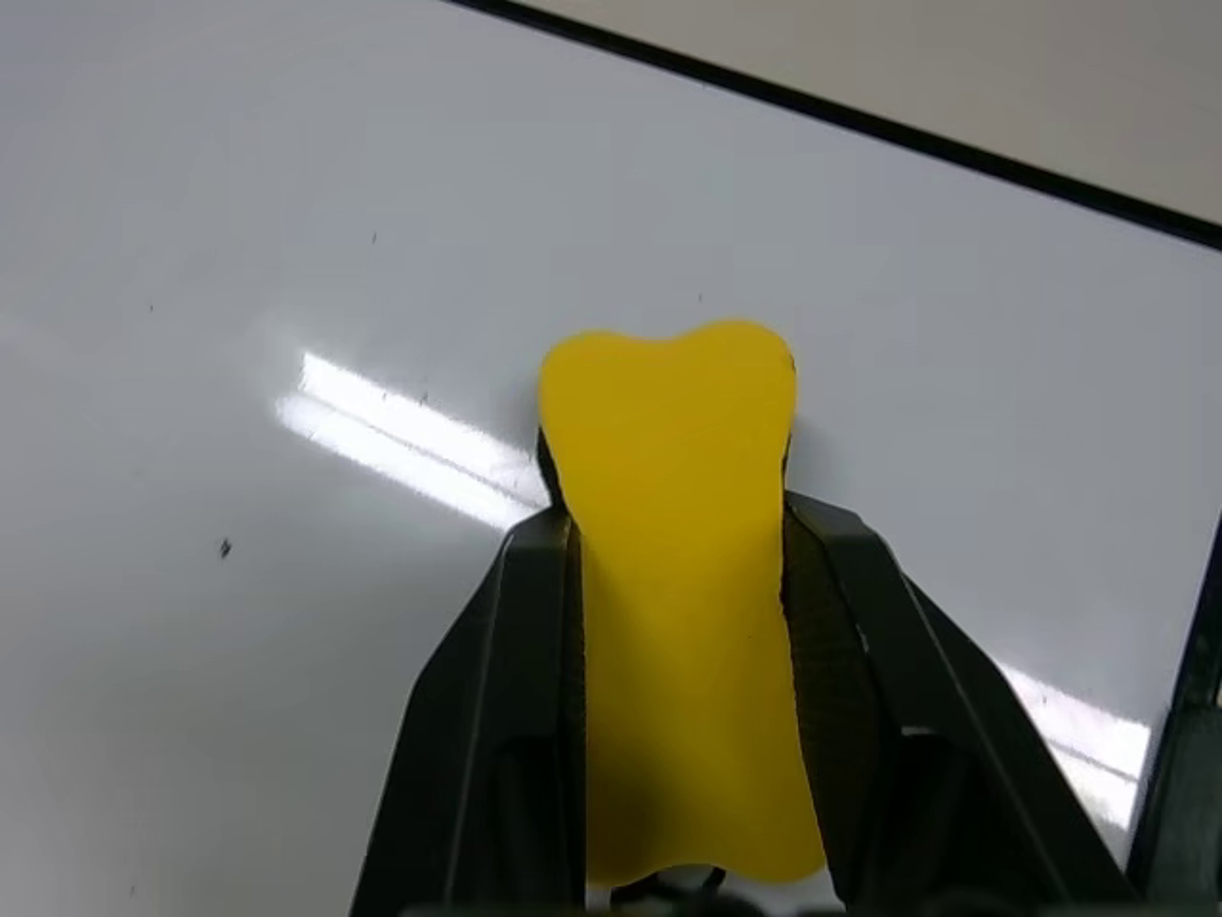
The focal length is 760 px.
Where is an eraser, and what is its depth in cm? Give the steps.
Position in the image: (678, 574)
Edge pixels: (664, 340), (695, 865)
Apparent size = sqrt((695 - 664)^2 + (865 - 340)^2) = 526 px
True size: about 6.6 cm
Distance = focal length * true size / apparent size = 760 * 6.6 / 526 = 9.5 cm
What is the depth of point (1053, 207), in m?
0.132
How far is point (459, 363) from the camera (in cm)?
12.8
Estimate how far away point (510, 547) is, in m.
0.082
